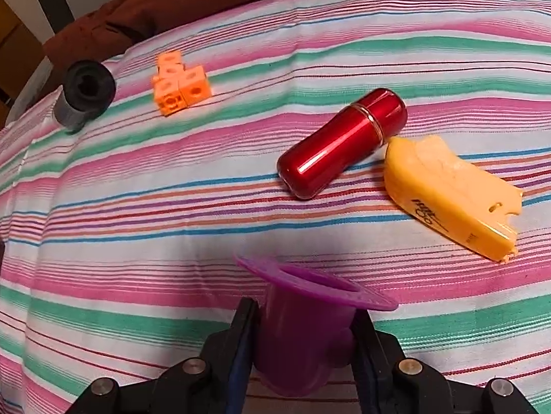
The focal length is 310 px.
Query: So to get the cubes at (178, 85) to the cracked case at (450, 195), are we moving it closer to the camera or farther from the camera? Answer in JSON.
Result: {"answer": "closer"}
Query: In the image, is the roll at (84, 95) up or down from the cracked case at (450, 195)? Answer in JSON.
Result: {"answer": "up"}
Query: Compared with the cracked case at (450, 195), is the flask at (343, 144) further right or left in the photo? Answer in JSON.
Result: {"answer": "left"}
Query: Going by the photo, to move the roll at (84, 95) to where the flask at (343, 144) is, would you go right or left? Answer in JSON.
Result: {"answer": "right"}
Query: If the cracked case at (450, 195) were pushed to the roll at (84, 95), would it move closer to the viewer or farther from the viewer? Answer in JSON.
Result: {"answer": "farther"}
Query: Going by the photo, to move the cubes at (178, 85) to where the cracked case at (450, 195) is, would you go right or left? Answer in JSON.
Result: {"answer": "right"}
